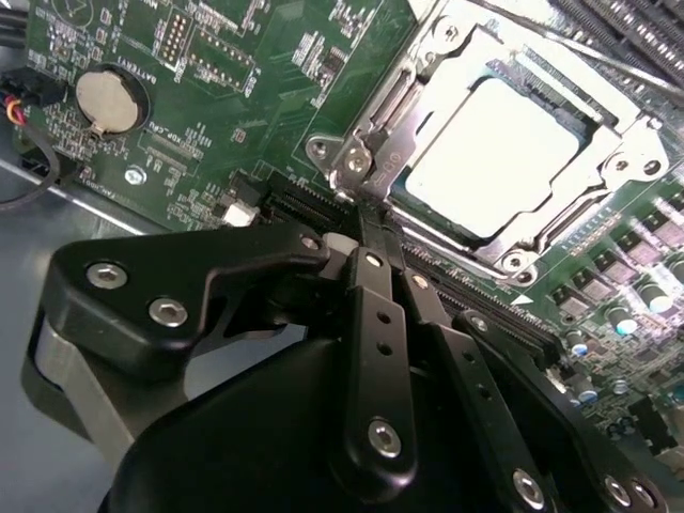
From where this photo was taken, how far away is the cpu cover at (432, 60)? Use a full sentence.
The cpu cover at (432, 60) appears at a camera distance of 0.120 m.
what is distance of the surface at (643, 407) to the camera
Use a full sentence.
The depth of the surface at (643, 407) is 0.199 m.
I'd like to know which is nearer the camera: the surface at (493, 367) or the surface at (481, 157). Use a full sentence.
The nearer to the camera, of the surface at (493, 367) and the surface at (481, 157), is the surface at (493, 367).
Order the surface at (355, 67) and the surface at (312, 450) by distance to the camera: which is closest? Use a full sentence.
Between the surface at (355, 67) and the surface at (312, 450), the one closer to the camera is the surface at (312, 450).
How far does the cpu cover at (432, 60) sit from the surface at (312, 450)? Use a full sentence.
The cpu cover at (432, 60) lies at a distance from the surface at (312, 450) of about 0.107 m.
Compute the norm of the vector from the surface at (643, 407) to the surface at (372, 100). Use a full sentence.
The surface at (643, 407) and the surface at (372, 100) are 0.193 m apart.
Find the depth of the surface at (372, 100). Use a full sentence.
From the viewpoint of this photo, the surface at (372, 100) is 0.129 m away.
